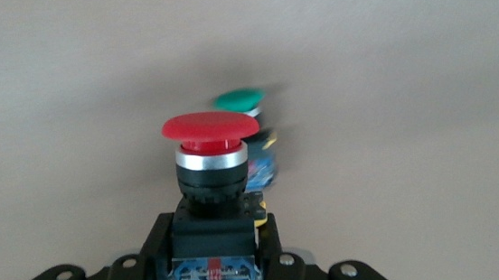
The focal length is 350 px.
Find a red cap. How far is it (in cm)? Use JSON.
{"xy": [211, 133], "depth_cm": 13.8}
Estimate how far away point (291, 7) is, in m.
0.278
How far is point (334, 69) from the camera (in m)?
0.286
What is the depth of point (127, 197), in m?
0.328
